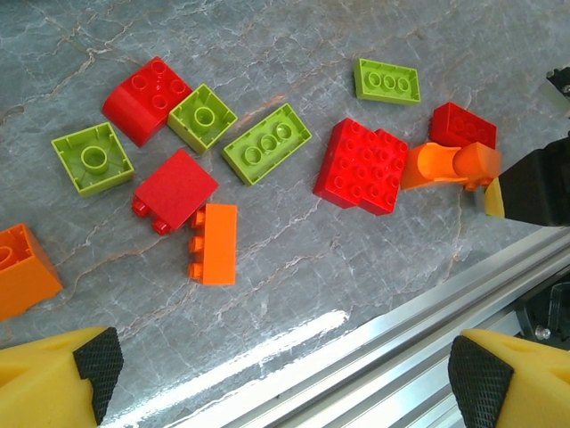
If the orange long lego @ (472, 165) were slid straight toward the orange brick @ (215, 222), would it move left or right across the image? left
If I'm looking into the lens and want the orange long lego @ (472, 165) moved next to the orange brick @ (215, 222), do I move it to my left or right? right
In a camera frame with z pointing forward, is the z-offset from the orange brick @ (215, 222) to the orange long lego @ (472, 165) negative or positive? positive
